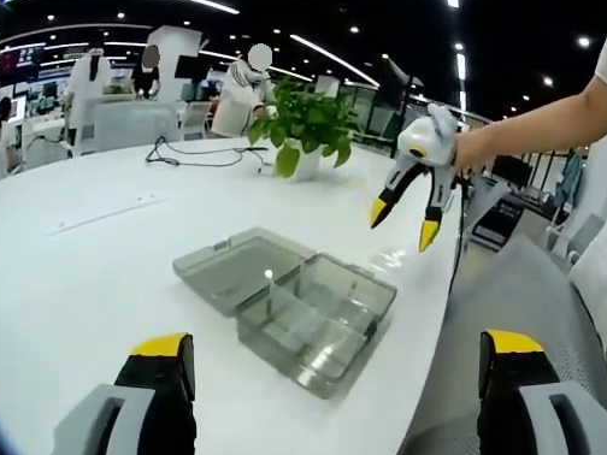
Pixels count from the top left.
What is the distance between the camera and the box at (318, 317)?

233 mm.

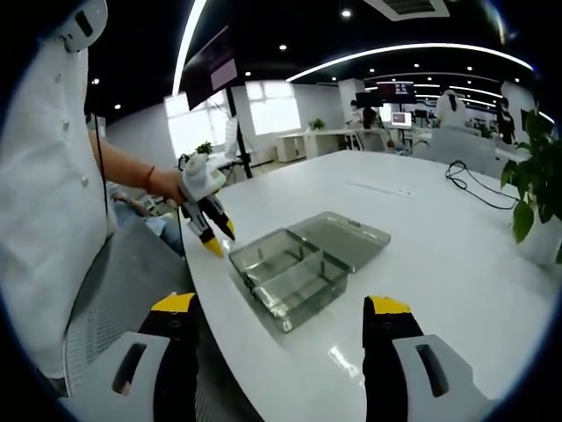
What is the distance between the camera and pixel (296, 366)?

157 mm.

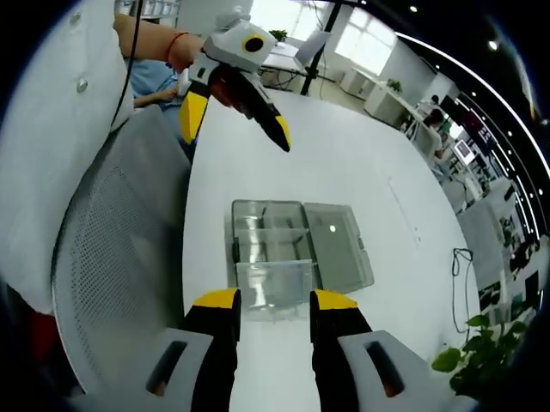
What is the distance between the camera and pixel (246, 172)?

372 mm.

